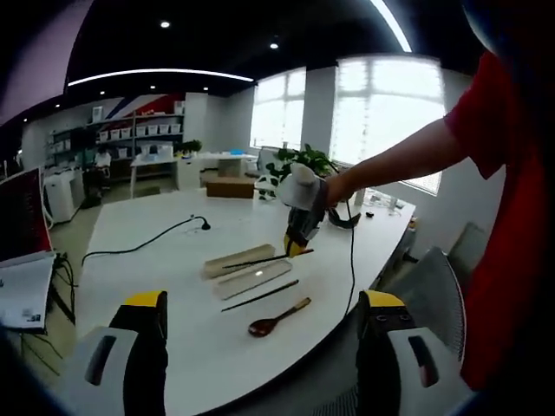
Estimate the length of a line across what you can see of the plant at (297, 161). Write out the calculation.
Actual size: about 39.6 cm
Endpoints: (266, 165), (328, 159)
Size in pixels = sqrt((328 - 266)^2 + (165 - 159)^2) = 62 px
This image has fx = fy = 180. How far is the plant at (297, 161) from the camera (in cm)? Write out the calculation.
Distance = focal length * actual size / size in pixels = 180 * 39.6 / 62 = 115.0 cm
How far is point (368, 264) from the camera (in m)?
0.57
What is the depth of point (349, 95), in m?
2.42
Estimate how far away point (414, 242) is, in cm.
195.6
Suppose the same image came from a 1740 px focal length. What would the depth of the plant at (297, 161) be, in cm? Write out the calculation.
Distance = focal length * actual size / size in pixels = 1740 * 39.6 / 62 = 1111.4 cm
